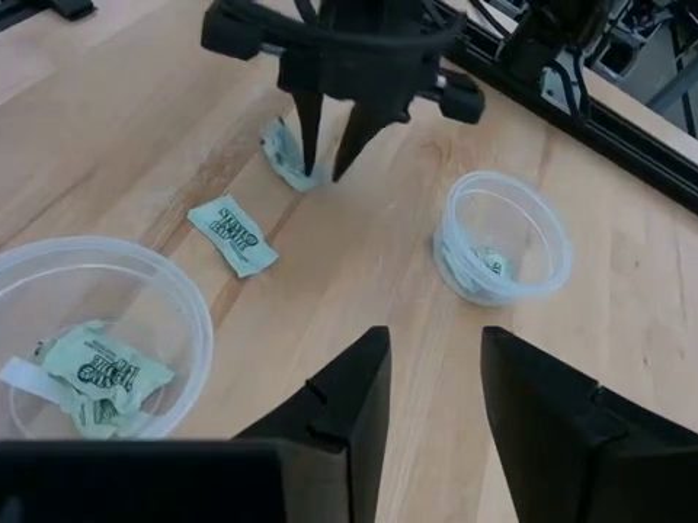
distance from camera to the surface at (87, 175), in inches? A rough figure will do. Reply in plain English.

I'd say 12 in.

The surface at (416, 134) is how far from the camera, in inches? A rough figure will do. Reply in plain English.

I'd estimate 17 in.

Need to know if the surface at (580, 333) is further from the camera than the surface at (35, 118). Reply YES or NO.

YES.

Of the two, the surface at (92, 87) and the surface at (66, 224), which one is farther back? Reply in plain English.

The surface at (92, 87) is further away.

Find the distance between the surface at (183, 58) and the surface at (580, 333). [inches] A rough figure will do. Reply in plain English.

The distance is about 16 in.

What's the range from the camera to the surface at (183, 58), in inches? A rough figure will do. Reply in plain English.

15 in or so.

